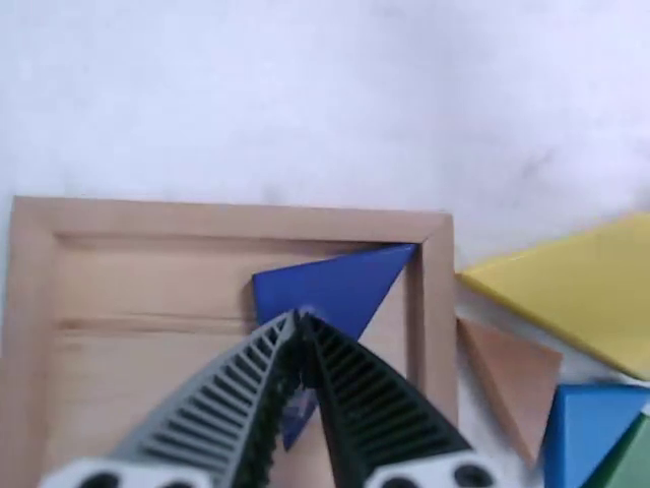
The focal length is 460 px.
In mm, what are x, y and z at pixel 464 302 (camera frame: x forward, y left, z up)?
(139, -45, -19)

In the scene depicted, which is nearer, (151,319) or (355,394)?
(355,394)

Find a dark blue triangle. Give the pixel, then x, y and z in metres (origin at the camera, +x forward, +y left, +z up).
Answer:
[340,286], at (0.129, -0.007, -0.013)

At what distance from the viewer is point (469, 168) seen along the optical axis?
0.137 metres

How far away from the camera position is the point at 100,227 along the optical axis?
0.121m

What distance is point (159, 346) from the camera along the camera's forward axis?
12.6cm

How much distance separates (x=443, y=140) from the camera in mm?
136

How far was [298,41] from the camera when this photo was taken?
13.0 cm

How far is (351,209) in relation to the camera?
0.427 ft

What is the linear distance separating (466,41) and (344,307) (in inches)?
3.35

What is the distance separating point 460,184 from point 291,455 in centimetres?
9.2

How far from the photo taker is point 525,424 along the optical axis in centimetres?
13.3

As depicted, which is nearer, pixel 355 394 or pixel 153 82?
pixel 355 394

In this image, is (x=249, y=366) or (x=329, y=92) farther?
(x=329, y=92)

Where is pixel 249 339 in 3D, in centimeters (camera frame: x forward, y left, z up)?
(11.4, 1.6, -2.5)

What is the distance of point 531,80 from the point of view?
0.138 m

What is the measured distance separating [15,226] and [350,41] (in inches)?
4.05

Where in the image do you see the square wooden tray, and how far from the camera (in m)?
(234, 215), 0.125 m

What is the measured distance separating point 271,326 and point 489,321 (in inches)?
2.65
